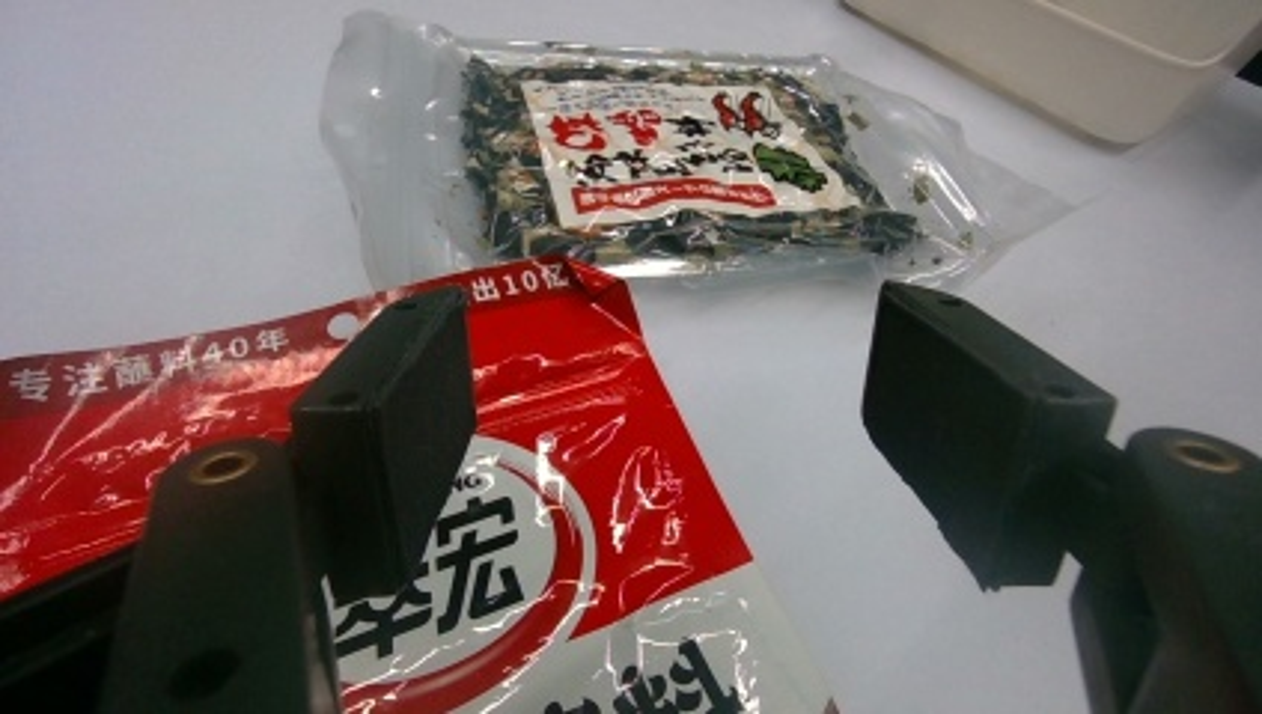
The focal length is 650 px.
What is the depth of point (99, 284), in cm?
19.1
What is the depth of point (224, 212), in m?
0.220
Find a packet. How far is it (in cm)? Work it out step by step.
Position in the image: (650, 162)
Edge pixels: (331, 148), (965, 148)
Apparent span = 965 − 331 = 634 px
Actual span ≈ 26.8 cm
Depth = focal length × actual span ÷ apparent span = 650 × 26.8 ÷ 634 = 27.5 cm
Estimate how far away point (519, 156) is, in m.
0.245
